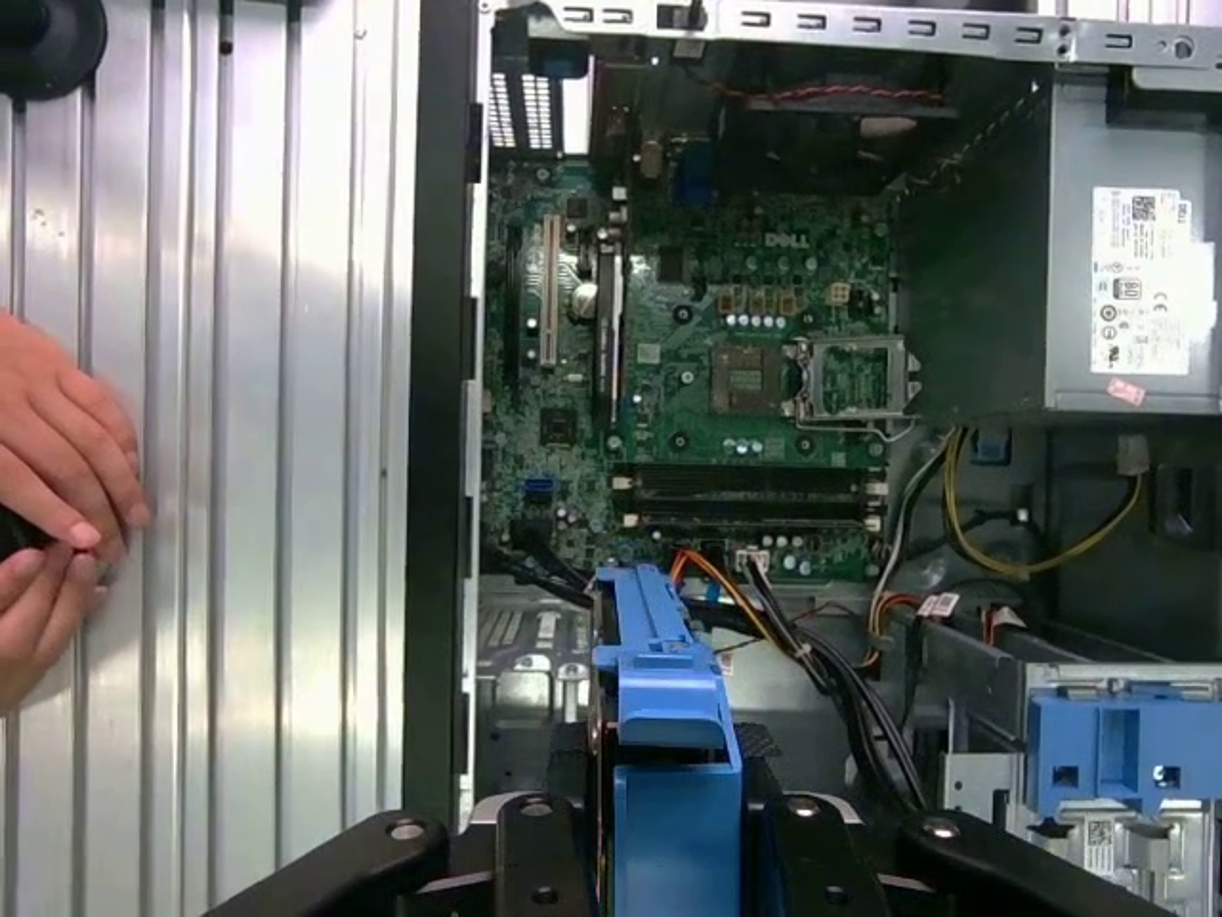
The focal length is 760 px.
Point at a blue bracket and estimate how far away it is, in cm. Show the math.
Pixel: (676, 778)
Edges: (620, 746), (734, 737)
Apparent size = √((734 − 620)² + (746 − 737)²) = 114 px
True size ≈ 2.0 cm
Depth = focal length × true size / apparent size = 760 × 2.0 / 114 = 13.3 cm
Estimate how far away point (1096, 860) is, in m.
0.31
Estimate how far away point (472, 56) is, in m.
0.29
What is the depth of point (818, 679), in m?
0.39
